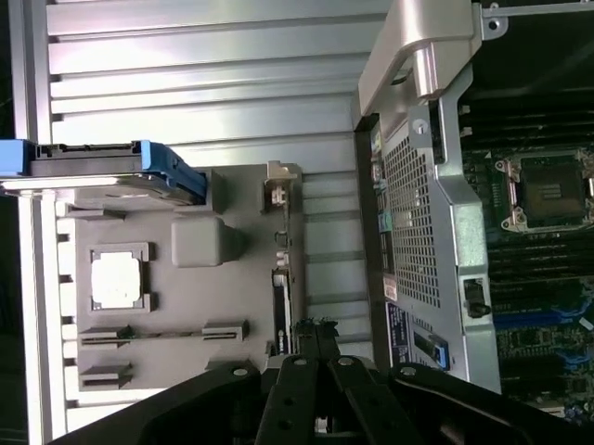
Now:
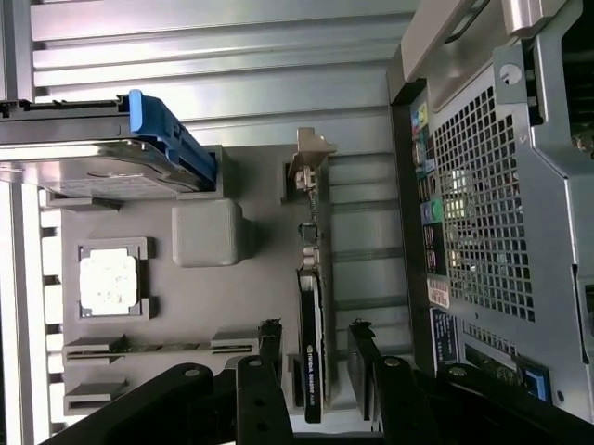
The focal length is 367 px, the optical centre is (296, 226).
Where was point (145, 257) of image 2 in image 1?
[146, 259]
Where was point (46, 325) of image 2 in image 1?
[62, 317]
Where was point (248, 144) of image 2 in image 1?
[235, 163]
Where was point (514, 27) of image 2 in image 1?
[421, 93]
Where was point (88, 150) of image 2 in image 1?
[109, 181]
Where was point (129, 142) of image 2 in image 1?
[140, 175]
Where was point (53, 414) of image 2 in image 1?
[67, 393]
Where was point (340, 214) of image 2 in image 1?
[312, 223]
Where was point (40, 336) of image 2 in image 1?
[56, 327]
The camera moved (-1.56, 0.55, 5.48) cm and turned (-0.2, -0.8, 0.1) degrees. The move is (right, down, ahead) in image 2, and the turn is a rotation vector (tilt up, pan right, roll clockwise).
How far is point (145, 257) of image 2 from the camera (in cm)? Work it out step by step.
In image 1: (146, 259)
Lens distortion: small
With the camera's turn undone = (146, 259) rotated by (0.2, 0.8, -0.1) degrees = (152, 258)
Parallax in x = 152 - 145 = 7 px, too small to triangulate
Estimated depth ~ 28.1 cm
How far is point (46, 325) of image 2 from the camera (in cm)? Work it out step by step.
In image 1: (62, 317)
Lens distortion: small
With the camera's turn undone = (62, 317) rotated by (0.2, 0.8, -0.1) degrees = (69, 315)
Parallax in x = 69 - 46 = 23 px
Pixels from centre = 69 - 296 = -227 px
Depth = (focal length * move right - pixels from centre * move ahead) / parallax = (367 * (-1.56) - (-227) * 5.48) / 23 = (-572.52 - (-1243.96)) / 23 = 671.44 / 23 = 29.2 cm
